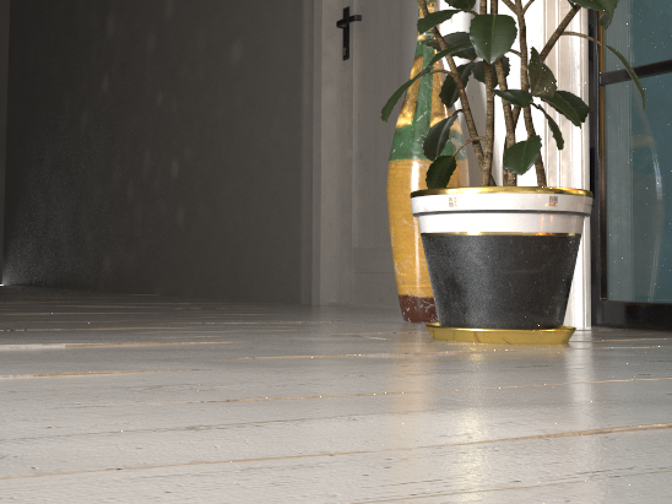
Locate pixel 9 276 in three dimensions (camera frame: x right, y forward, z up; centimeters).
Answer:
(-241, 785, -18)

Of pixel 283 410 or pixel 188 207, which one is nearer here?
pixel 283 410

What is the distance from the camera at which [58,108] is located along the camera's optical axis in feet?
22.9

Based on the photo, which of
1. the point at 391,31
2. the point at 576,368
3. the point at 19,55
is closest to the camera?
the point at 576,368

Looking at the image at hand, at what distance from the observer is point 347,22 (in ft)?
13.6

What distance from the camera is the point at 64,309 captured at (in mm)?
3396

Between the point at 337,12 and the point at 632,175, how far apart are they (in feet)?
6.12

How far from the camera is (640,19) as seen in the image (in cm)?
276

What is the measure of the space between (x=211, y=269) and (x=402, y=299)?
2.27 m

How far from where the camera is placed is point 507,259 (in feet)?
6.83

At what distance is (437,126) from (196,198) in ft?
9.51

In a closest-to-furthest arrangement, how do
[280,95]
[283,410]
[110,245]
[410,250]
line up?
[283,410] < [410,250] < [280,95] < [110,245]

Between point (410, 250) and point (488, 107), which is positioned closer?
point (488, 107)

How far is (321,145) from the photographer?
4276mm

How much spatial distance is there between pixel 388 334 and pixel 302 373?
3.06ft

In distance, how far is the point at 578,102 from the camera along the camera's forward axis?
2.28m

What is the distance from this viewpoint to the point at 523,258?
2080mm

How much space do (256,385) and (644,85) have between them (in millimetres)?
1802

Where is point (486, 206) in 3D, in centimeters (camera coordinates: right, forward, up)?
(28, 206, 9)

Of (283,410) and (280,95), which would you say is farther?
(280,95)

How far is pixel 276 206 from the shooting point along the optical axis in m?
4.48

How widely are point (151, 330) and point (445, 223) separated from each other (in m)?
0.68

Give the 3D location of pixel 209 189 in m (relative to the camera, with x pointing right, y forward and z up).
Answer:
(-0.59, 5.02, 0.29)
